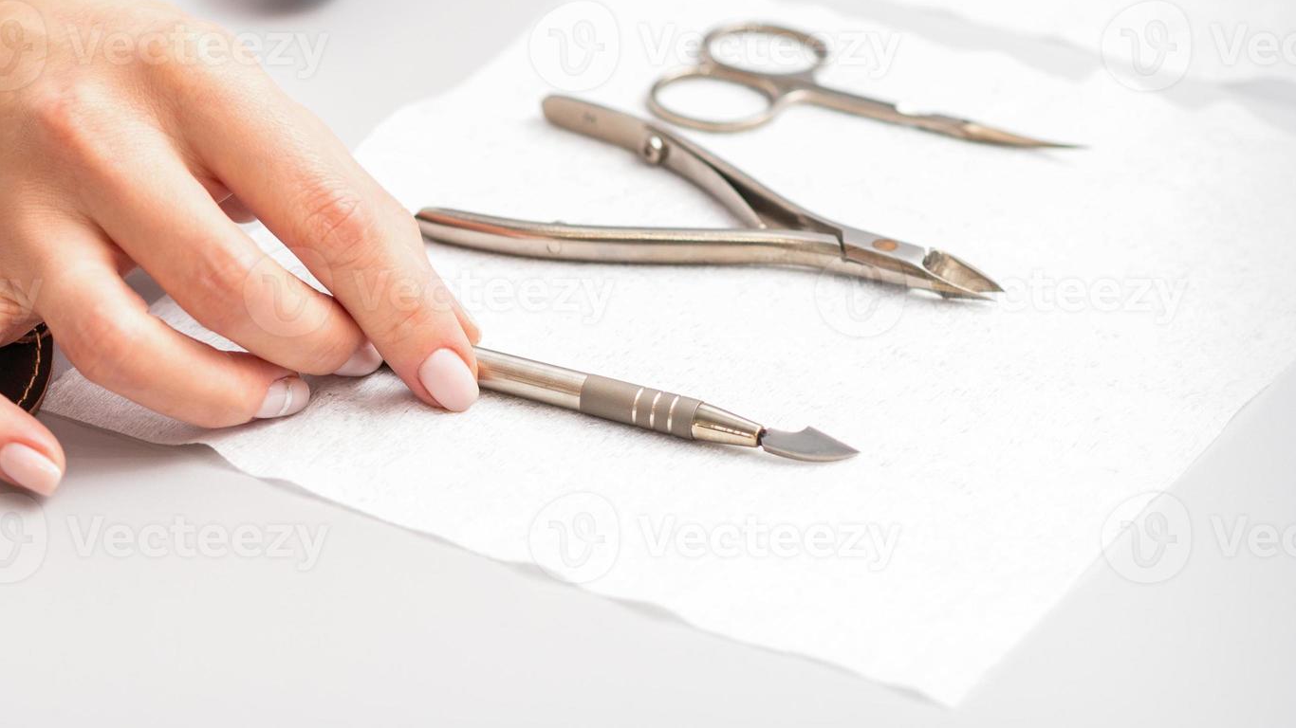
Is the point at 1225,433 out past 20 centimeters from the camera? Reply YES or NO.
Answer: YES
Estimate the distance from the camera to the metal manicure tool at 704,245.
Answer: Maybe 37.7 centimeters.
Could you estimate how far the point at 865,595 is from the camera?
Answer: 31.6 centimeters from the camera.
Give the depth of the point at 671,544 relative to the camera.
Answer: I'd say 32.8 centimeters.
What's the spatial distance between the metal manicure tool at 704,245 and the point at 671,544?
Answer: Around 7.1 centimeters, point to point.
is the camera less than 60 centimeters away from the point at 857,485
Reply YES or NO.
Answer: YES
